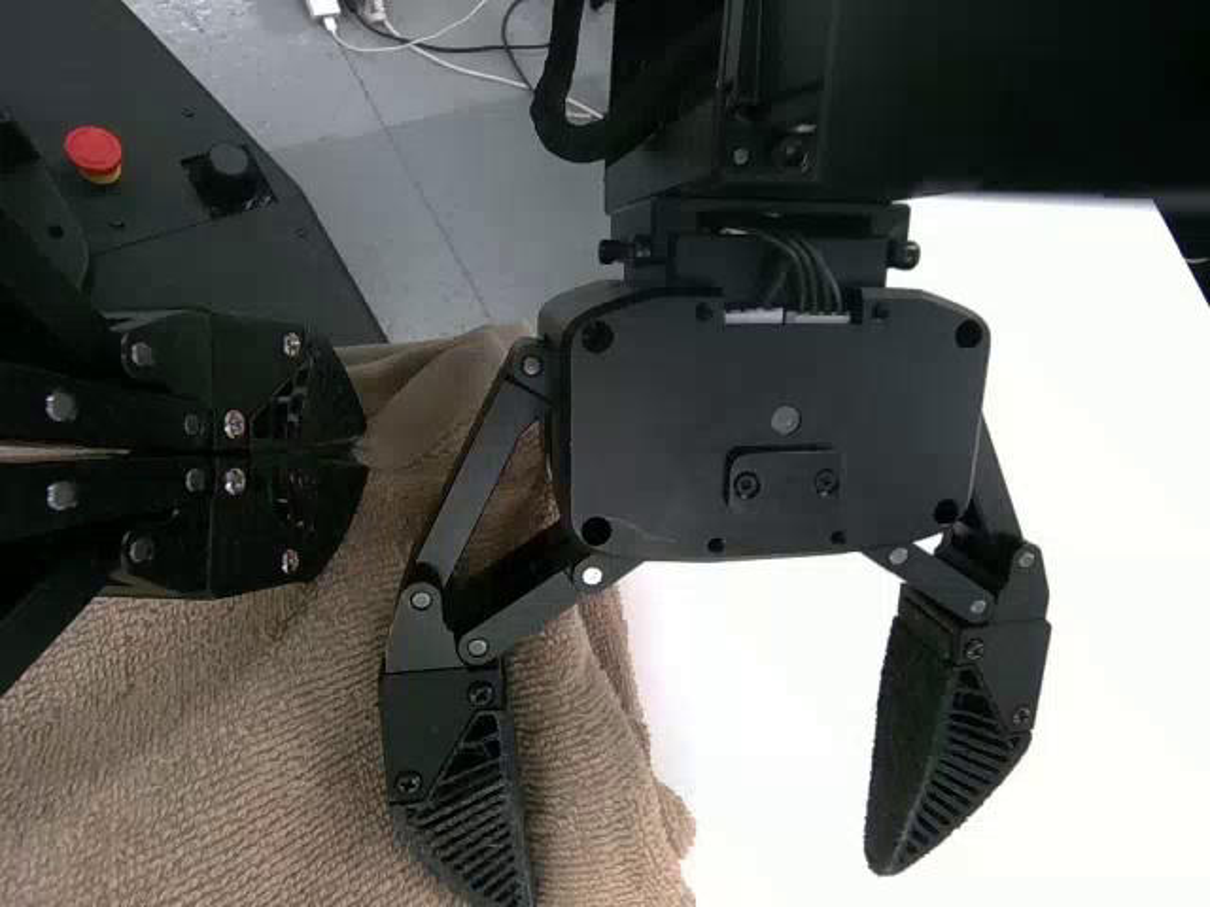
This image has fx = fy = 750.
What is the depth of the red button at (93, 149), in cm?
61.8
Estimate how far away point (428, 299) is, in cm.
113.9
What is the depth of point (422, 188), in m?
1.170
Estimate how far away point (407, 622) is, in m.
0.154
